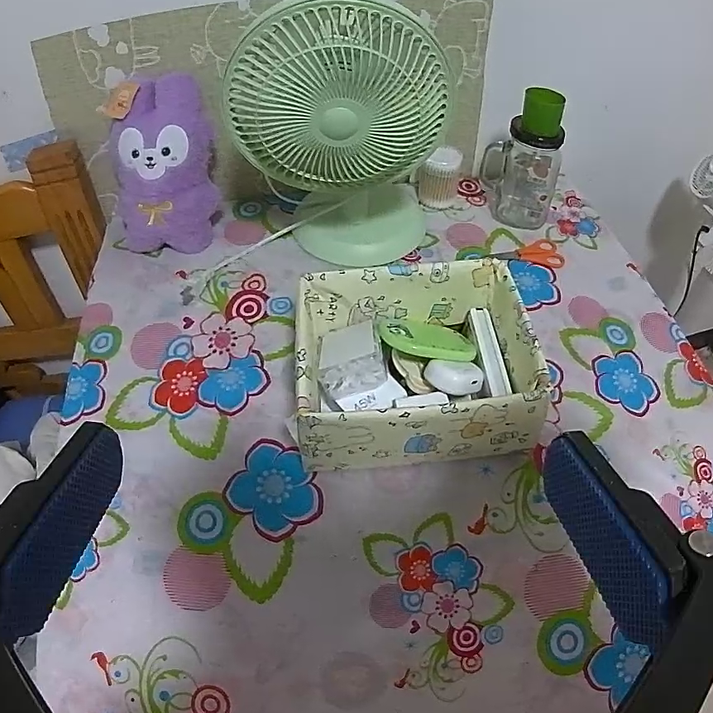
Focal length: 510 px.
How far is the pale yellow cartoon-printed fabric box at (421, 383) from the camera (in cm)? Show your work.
Real size ≈ 17.8 cm
Edges: (412, 264), (427, 461)
Apparent size = √((427 - 412)² + (461 - 264)²) = 198 px
Distance = focal length · real size / apparent size = 510 · 17.8 / 198 = 45.8 cm
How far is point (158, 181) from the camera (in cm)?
58.0
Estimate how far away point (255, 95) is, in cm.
43.5
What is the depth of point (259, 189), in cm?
72.8
